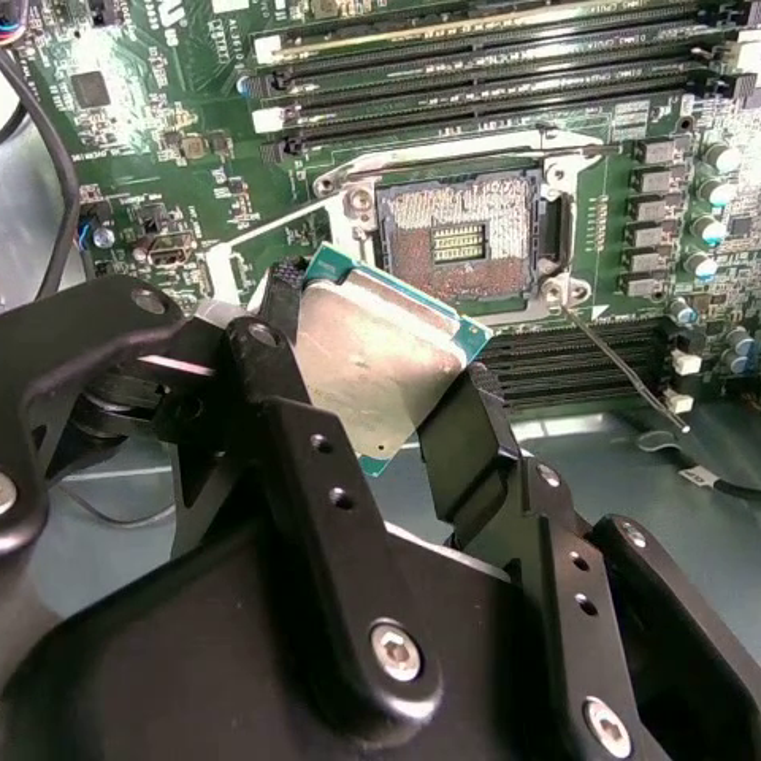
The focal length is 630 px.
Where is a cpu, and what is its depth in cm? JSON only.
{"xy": [381, 340], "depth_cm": 14.5}
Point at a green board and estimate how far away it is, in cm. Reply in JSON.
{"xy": [145, 111], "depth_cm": 21.6}
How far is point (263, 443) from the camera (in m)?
0.091
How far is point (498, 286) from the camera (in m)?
0.248
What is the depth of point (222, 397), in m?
0.110
